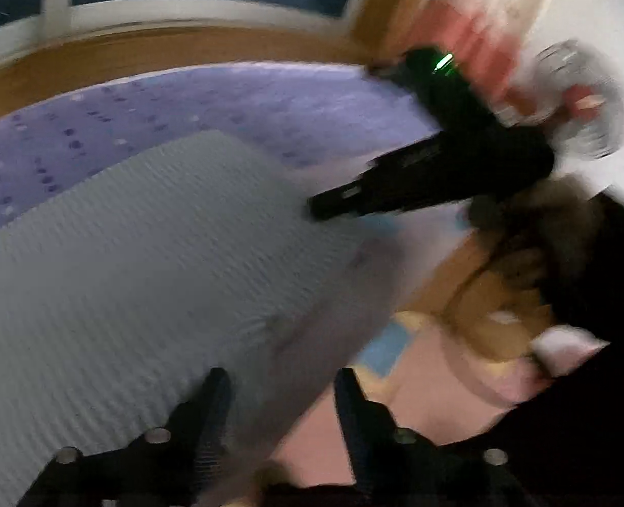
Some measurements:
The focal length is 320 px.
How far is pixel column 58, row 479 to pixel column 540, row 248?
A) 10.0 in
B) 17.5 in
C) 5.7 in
A)
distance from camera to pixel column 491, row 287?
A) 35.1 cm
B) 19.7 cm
B)
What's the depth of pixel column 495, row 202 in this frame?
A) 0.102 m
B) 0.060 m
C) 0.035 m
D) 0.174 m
D)
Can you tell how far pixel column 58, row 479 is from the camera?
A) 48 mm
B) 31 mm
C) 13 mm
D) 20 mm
A)
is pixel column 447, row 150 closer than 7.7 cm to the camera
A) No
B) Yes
A)
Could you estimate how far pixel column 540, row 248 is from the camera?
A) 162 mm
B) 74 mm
A)
